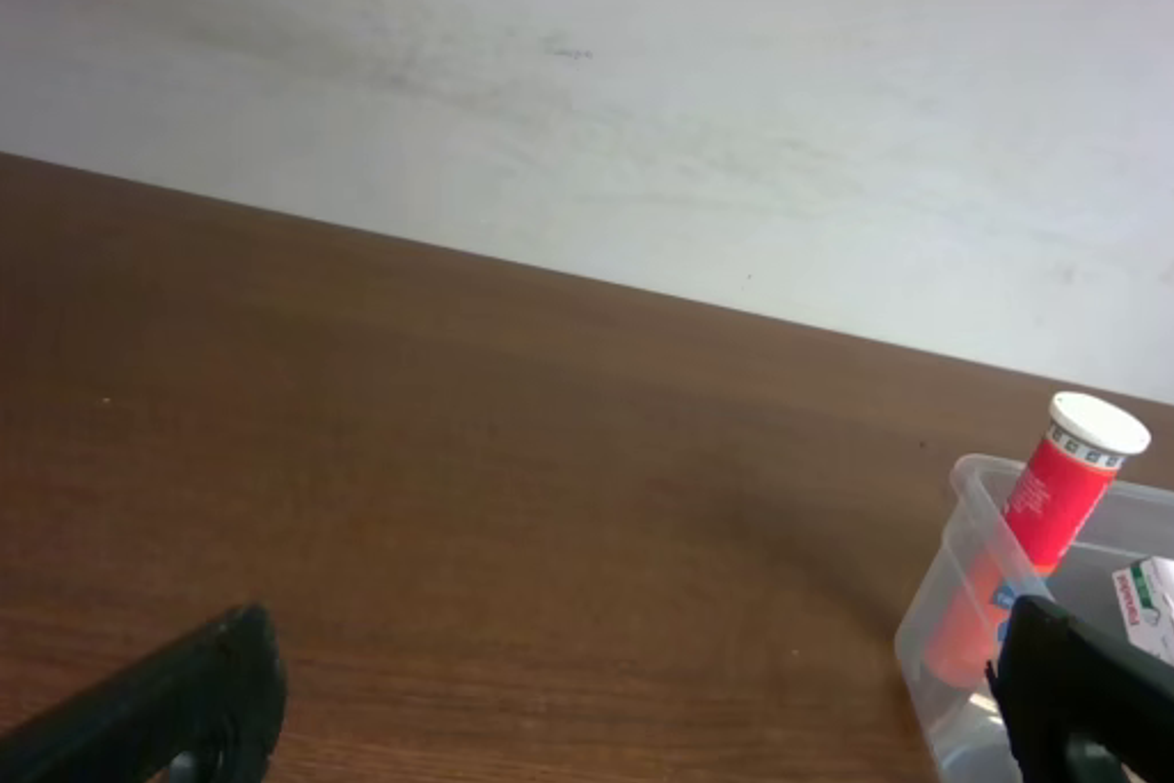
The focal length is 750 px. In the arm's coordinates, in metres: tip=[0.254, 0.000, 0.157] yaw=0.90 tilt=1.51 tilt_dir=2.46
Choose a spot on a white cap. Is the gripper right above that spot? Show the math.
White cap: at (1099, 424)
Where the gripper would land: below the picture
Gap right in the picture ≈ 0.176 m
Gap up in the picture ≈ 0.160 m
Picture right, in the arm's axes = (cos(yaw), sin(yaw)) = (cos(0.90), sin(0.90)) = (0.622, 0.783)
Picture up, in the arm's axes = (-sin(yaw), cos(yaw)) = (-0.783, 0.622)
Move = gap right × picture right + gap up × picture up = 0.176 × (0.622, 0.783) + 0.160 × (-0.783, 0.622) = (-0.016, 0.237) m
Target = tip + move = (0.254, 0.000) + (-0.016, 0.237) = (0.238, 0.237) m
Distance to move = √((-0.016)² + 0.237²) = 0.238 m
Lined up (within 0.02 m)? 0.238 ≥ 0.02, so no
